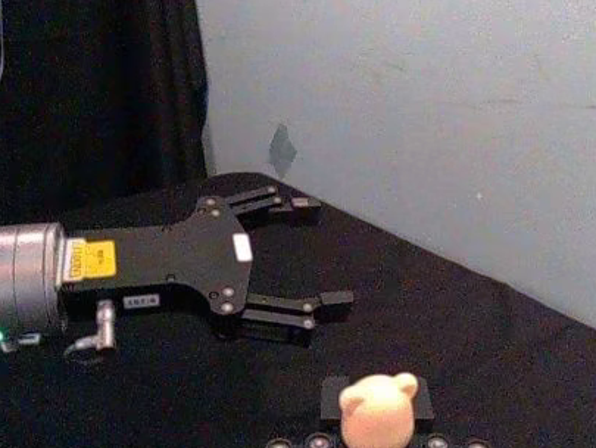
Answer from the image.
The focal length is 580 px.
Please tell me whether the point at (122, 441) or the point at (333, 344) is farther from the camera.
The point at (333, 344)
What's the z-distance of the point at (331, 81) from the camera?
Roughly 666 millimetres
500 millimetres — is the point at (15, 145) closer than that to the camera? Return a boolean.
False
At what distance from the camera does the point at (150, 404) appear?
Roughly 412 millimetres
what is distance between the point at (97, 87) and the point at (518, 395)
Roughly 755 millimetres
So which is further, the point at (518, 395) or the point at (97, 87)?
The point at (97, 87)
